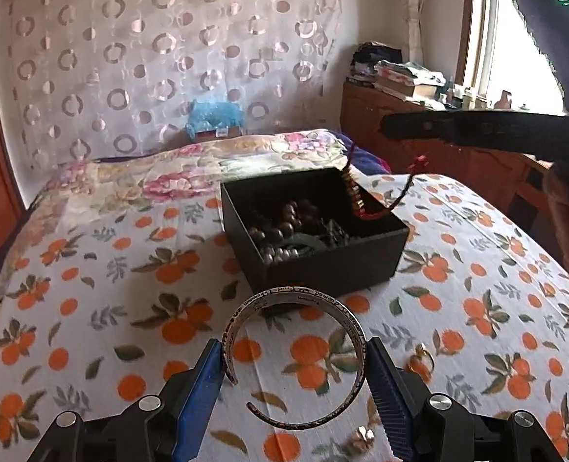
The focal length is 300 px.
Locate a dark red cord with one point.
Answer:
[372,216]

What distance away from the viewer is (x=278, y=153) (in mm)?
1317

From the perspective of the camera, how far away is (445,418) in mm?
58

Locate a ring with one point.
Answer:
[421, 363]

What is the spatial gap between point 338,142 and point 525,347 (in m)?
1.353

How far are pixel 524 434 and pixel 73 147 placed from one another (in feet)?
7.463

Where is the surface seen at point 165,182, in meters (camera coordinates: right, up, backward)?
(-0.455, 0.196, -1.083)

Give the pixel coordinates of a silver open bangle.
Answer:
[296, 356]

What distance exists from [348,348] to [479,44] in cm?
220.3

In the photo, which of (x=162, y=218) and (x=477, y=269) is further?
(x=162, y=218)

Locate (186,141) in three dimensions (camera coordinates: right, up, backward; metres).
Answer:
(-0.677, 0.639, -1.961)

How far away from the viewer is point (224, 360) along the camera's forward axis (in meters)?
0.107

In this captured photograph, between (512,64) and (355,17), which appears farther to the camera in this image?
(355,17)

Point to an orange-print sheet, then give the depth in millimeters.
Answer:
[110,278], 253 millimeters

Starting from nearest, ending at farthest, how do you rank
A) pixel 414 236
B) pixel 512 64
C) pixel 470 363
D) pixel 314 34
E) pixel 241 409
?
pixel 241 409, pixel 470 363, pixel 414 236, pixel 512 64, pixel 314 34

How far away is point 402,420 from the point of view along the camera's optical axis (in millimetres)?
66

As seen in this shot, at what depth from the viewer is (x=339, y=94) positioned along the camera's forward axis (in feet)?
7.062

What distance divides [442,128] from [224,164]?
3.715 feet

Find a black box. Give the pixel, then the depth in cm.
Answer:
(321, 254), 20.5 cm

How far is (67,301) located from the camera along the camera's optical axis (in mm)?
224

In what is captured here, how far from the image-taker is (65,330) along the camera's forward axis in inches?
7.77

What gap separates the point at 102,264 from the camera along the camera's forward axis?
10.52 inches
